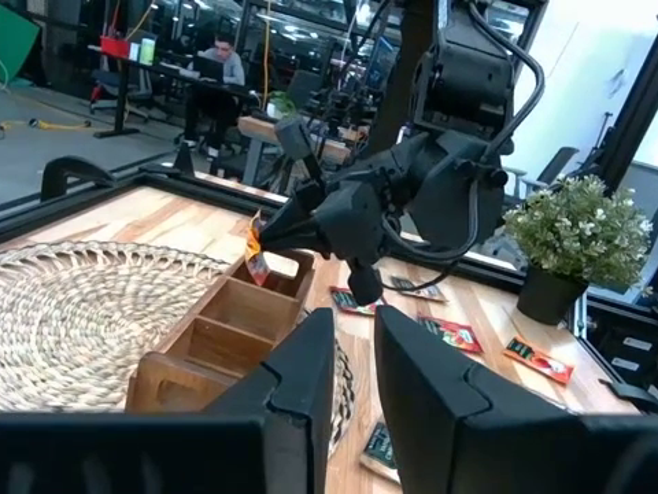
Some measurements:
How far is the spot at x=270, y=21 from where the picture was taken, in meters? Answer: Its depth is about 4.150 m.
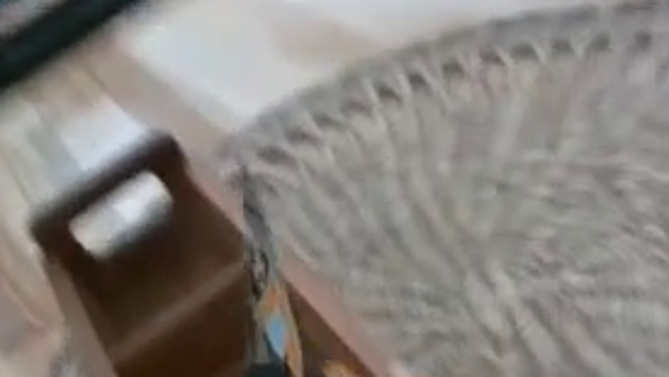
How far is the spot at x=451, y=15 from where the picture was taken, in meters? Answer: Its depth is about 0.447 m.
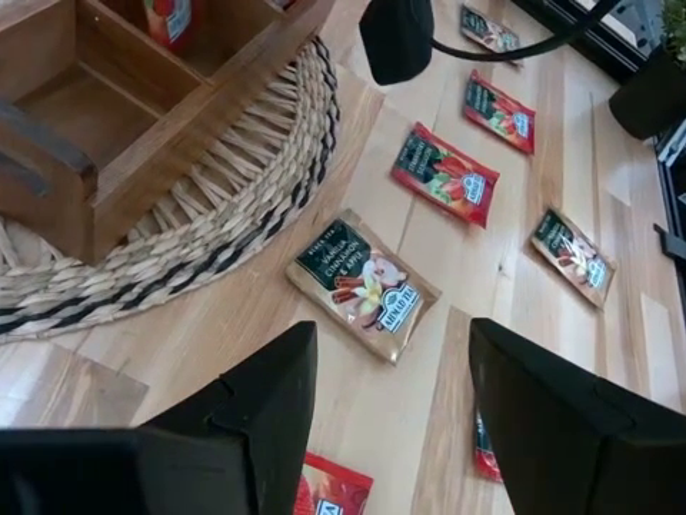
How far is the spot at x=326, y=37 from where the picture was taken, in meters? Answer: Its depth is about 0.354 m.
